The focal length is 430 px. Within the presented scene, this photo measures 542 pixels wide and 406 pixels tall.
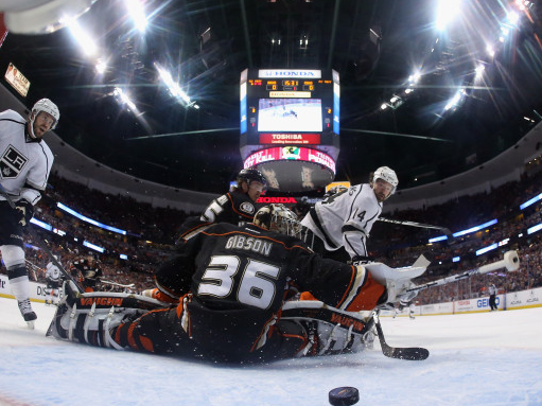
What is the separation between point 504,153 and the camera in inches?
784

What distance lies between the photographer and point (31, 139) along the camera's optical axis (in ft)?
11.3

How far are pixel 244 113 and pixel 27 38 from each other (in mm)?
7726

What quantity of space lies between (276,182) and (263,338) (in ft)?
52.4

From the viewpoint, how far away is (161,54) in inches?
653

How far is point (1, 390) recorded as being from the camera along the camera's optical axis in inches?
50.4

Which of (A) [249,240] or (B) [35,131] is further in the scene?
(B) [35,131]

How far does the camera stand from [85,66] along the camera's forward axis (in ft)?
53.7

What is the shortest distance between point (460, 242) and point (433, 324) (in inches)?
640

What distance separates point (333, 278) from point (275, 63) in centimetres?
1676

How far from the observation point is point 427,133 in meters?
22.5

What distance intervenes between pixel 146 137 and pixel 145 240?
20.0 ft

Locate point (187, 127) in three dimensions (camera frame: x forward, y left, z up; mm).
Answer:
(23147, 4443, 4011)

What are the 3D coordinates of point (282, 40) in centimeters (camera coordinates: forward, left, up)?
(1621, -45, 609)

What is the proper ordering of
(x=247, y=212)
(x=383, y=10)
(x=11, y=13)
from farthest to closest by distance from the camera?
(x=383, y=10)
(x=247, y=212)
(x=11, y=13)

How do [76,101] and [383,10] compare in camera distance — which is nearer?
[383,10]

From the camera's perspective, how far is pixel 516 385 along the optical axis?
4.91 ft

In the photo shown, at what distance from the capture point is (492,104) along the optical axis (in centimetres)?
1879

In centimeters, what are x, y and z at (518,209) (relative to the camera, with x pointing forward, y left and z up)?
(1906, -1101, -28)

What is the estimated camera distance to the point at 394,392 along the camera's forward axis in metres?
1.52

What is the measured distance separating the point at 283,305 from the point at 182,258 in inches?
27.2

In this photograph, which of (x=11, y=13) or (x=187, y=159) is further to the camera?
(x=187, y=159)

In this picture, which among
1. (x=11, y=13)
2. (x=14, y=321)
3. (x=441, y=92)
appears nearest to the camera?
(x=11, y=13)
